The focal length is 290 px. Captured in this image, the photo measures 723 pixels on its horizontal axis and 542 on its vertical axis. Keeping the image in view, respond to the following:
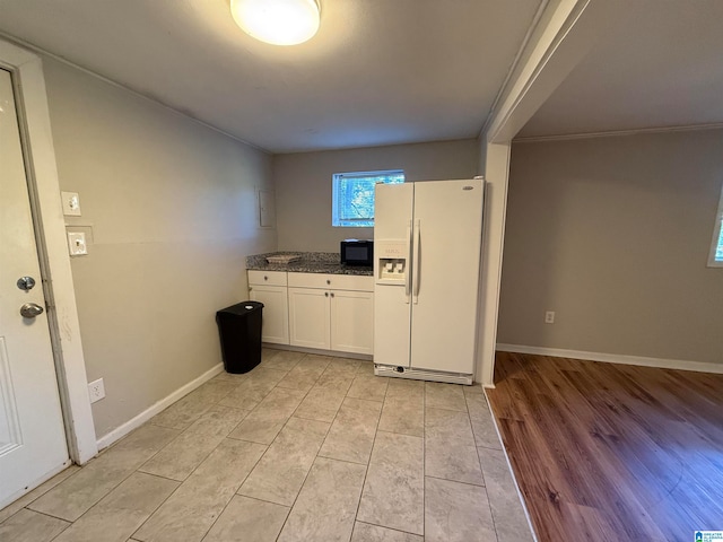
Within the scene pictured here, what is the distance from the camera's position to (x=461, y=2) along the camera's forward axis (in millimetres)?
1138

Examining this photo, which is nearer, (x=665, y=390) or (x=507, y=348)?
(x=665, y=390)

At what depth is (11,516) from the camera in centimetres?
132

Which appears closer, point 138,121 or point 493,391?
point 138,121

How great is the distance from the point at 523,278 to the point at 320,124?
2.53 meters

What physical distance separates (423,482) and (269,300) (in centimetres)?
216

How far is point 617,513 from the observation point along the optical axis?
4.45 feet

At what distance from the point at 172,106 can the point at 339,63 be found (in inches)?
53.5

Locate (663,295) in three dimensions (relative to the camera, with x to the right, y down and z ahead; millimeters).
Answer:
(2875, 231, 2717)

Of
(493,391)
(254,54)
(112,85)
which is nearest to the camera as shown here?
(254,54)

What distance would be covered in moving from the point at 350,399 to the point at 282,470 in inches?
30.1

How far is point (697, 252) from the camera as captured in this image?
2.61 metres

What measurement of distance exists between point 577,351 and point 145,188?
4130 mm

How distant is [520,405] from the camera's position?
2.19 m

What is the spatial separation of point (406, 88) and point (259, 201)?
6.64 ft

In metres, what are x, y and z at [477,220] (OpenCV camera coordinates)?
(0.90, -0.39, 2.22)

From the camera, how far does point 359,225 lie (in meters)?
3.40

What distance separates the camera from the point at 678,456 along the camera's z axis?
1701 millimetres

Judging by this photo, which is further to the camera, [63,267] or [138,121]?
[138,121]

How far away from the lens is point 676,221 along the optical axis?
2625 millimetres

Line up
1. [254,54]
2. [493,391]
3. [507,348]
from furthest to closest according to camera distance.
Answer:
[507,348]
[493,391]
[254,54]

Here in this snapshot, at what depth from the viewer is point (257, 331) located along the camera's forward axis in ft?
8.96

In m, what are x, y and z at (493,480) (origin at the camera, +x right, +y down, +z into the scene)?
(0.70, 1.11, 1.52)
